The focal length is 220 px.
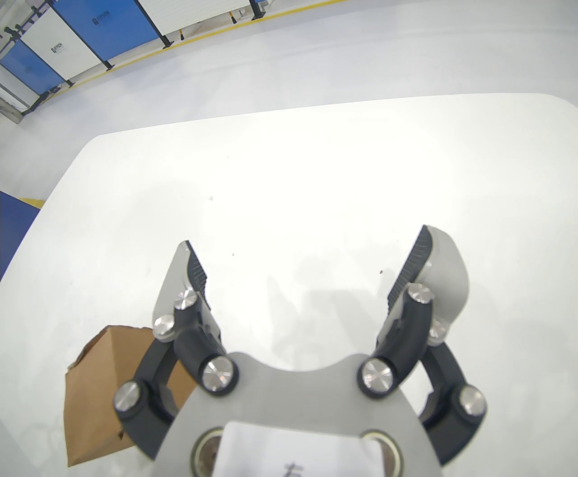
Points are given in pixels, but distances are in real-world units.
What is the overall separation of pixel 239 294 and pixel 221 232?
9.3 centimetres

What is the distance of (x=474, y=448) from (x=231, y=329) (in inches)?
8.84

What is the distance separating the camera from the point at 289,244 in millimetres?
259

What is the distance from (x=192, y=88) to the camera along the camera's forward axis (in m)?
2.08

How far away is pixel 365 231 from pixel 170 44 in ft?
14.35

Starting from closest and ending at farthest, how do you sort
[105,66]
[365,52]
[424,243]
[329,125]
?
[424,243]
[329,125]
[365,52]
[105,66]

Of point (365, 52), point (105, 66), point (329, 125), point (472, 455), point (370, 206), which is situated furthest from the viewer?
point (105, 66)

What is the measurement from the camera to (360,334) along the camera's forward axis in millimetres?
200

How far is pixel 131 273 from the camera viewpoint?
30.6cm

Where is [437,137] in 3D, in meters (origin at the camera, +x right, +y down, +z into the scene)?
(0.176, -0.118, 0.270)

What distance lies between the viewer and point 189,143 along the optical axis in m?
0.41

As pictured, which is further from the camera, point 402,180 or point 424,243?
point 402,180

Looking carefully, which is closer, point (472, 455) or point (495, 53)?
point (472, 455)

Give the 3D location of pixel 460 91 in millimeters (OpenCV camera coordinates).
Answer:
(887, -761, 1149)

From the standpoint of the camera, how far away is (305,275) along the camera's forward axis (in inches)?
9.36

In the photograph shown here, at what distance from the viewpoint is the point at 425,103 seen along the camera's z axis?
0.30 meters

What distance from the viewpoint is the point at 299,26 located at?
202.4cm

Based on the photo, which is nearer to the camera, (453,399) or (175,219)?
(453,399)

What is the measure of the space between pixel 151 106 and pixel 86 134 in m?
1.03

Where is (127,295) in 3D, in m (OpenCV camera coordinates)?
(-0.241, 0.091, 0.291)

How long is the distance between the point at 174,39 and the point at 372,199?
175.63 inches

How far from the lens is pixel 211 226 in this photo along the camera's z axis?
0.30 m

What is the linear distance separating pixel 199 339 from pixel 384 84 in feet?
5.49
